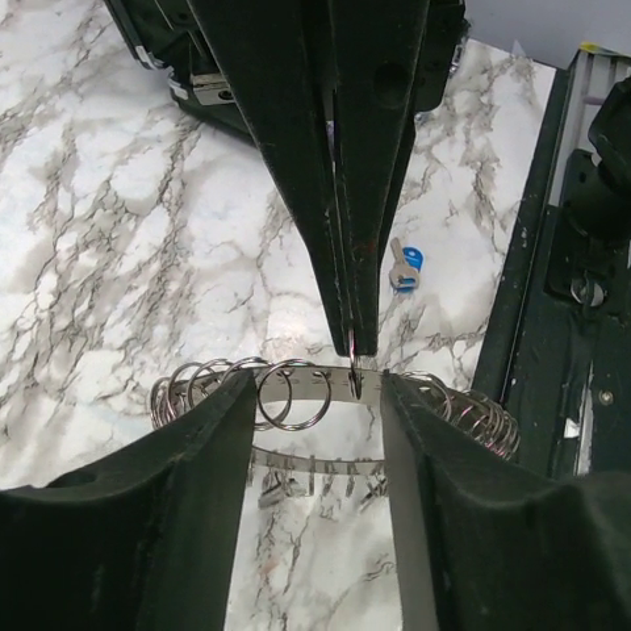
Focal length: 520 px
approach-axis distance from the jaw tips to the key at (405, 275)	23.1 cm.
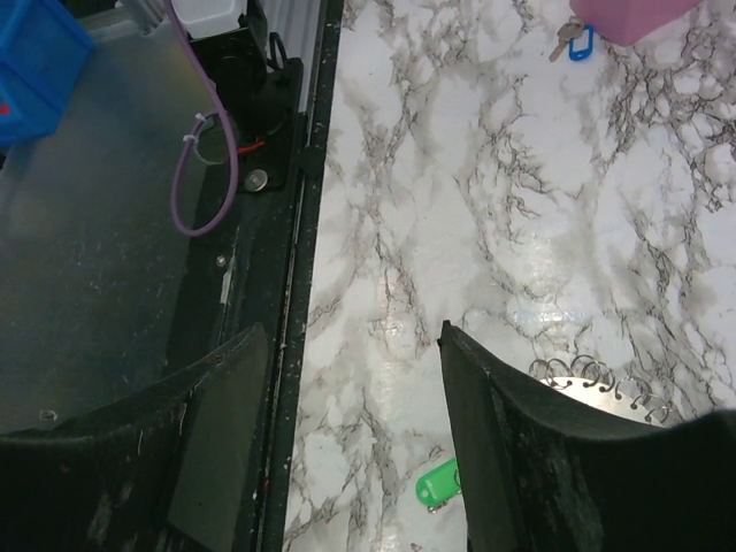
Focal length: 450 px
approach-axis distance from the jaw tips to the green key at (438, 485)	1.7 cm.
